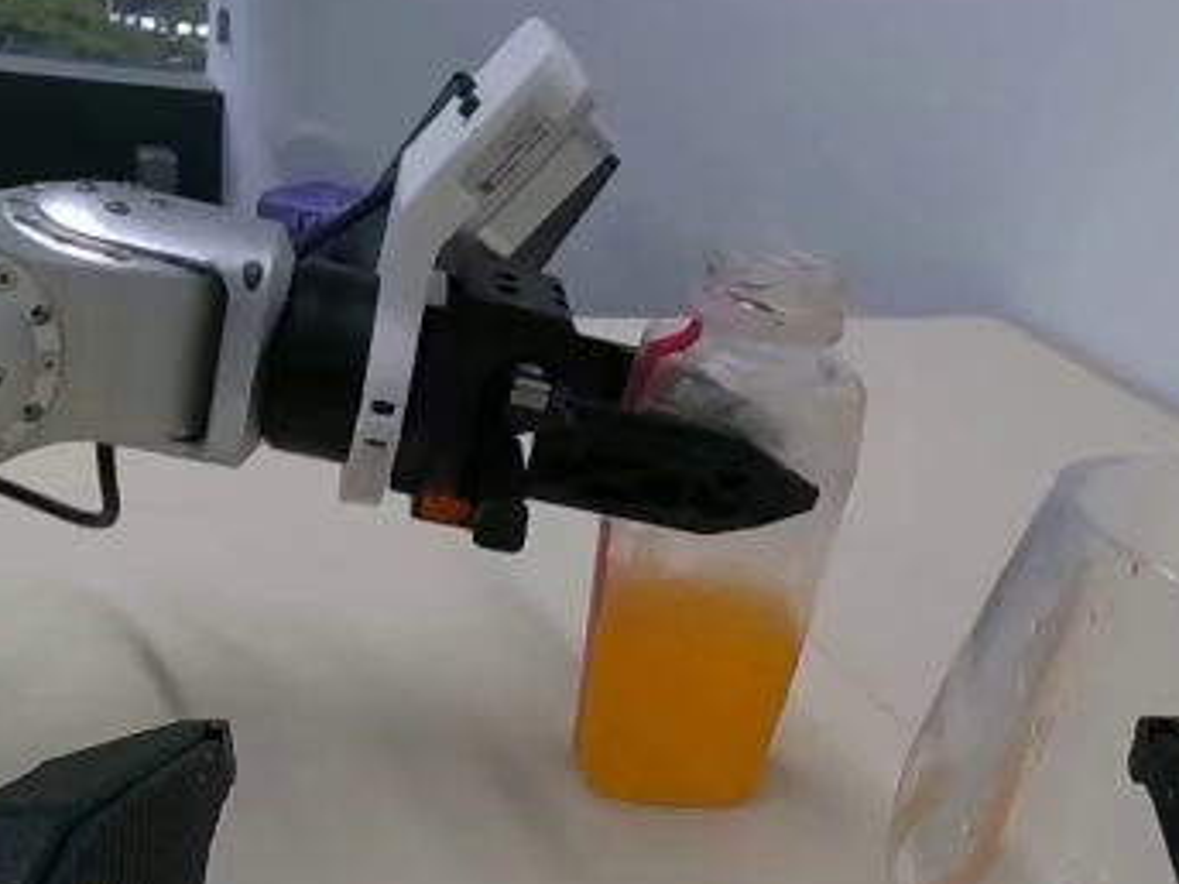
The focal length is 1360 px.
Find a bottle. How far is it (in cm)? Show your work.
Position in the image: (697, 618)
Opposite edges: (670, 802), (777, 254)
Size in pixels = sqrt((777 - 670)^2 + (802 - 254)^2) = 558 px
True size ≈ 15.0 cm
Depth = focal length * true size / size in pixels = 1360 * 15.0 / 558 = 36.6 cm
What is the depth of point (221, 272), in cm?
30.8
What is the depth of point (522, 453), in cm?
32.8
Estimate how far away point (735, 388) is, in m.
0.325
